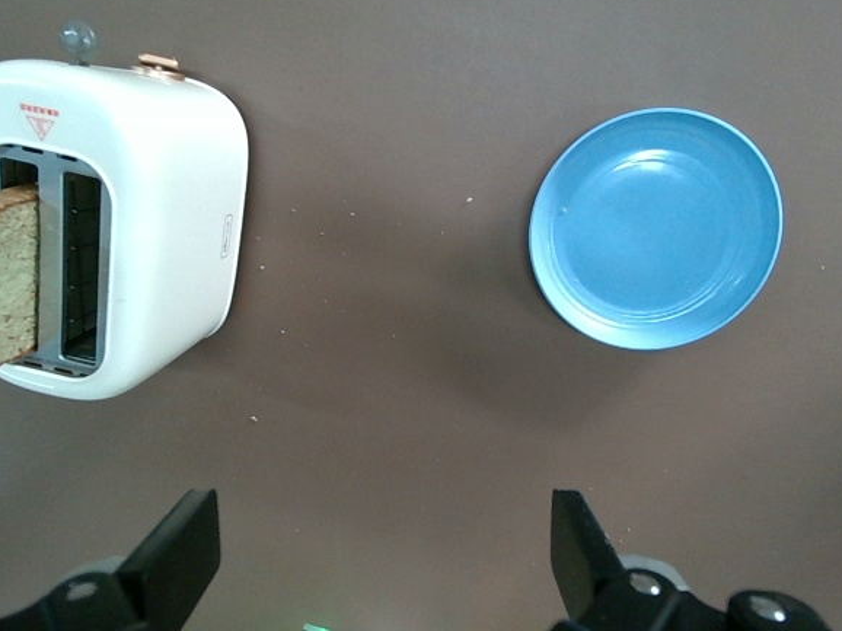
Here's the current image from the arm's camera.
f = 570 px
Input: Going 0.1 meters along the direction the fingers point: short of the blue plate at (659,222) still? True or false?
Output: True.
Input: how should u move the fingers to reach the white toaster at (134,153) (side, height, depth)
Output: Left by 0.164 meters, then up by 0.127 meters, then forward by 0.186 meters.
Input: The blue plate at (659,222) — how much sideways and how much up or down to line up?
Output: Right by 0.207 meters, then up by 0.089 meters.
